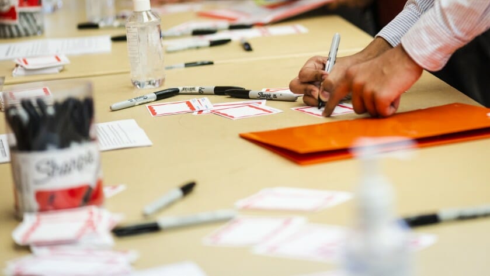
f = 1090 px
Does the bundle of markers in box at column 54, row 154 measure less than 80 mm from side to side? No.
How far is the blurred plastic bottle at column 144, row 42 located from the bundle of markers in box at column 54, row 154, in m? Around 0.504 m.
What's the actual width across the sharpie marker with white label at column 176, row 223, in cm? Around 1.0 cm.
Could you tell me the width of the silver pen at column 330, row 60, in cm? Around 1.2 cm.
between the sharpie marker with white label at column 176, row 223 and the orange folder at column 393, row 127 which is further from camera The orange folder.
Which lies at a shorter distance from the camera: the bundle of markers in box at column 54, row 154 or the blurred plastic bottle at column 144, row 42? The bundle of markers in box.
